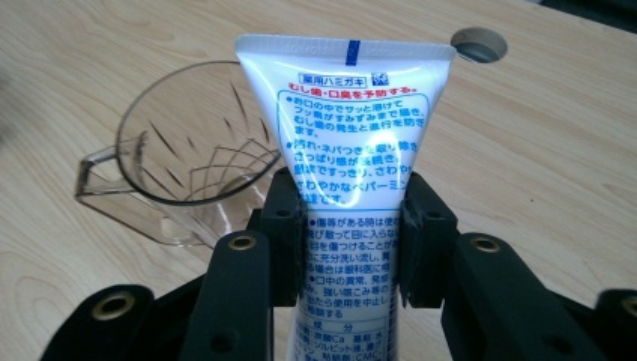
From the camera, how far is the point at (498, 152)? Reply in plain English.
Around 24.0 cm.
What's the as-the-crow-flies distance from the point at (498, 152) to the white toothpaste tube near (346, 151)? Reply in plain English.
roughly 19.8 cm
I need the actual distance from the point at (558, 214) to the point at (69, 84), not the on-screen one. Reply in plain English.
Somewhere around 41.9 cm.
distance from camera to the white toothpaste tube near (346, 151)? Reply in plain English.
About 8.7 cm.
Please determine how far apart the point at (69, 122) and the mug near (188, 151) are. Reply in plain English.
Straight line: 17.0 cm.
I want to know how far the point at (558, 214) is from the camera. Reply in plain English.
21.4 cm.
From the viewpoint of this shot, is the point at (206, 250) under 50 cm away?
Yes.
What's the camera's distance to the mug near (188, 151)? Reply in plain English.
That's 19.2 cm.
